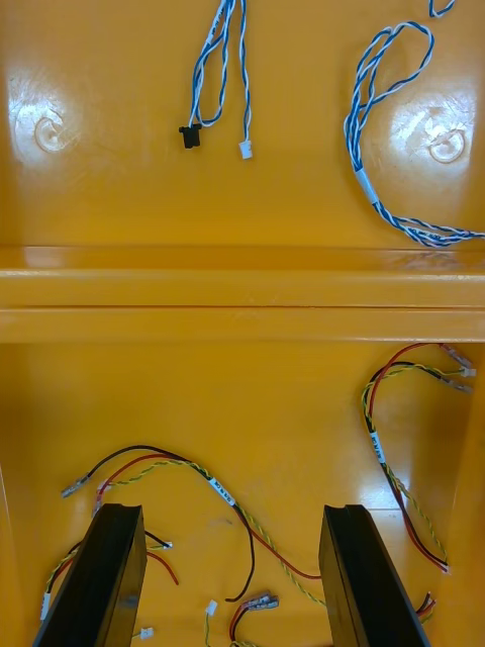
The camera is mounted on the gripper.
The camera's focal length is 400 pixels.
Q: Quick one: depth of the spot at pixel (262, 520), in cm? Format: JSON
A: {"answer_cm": 26.5}
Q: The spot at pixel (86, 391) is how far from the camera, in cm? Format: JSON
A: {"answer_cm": 23.8}
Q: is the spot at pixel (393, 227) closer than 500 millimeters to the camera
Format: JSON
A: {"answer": true}
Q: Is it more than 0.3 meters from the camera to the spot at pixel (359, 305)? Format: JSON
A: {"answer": false}
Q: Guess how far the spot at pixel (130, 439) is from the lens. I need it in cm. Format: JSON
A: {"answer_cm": 24.7}
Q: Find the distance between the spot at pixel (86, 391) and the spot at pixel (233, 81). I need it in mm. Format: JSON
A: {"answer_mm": 188}
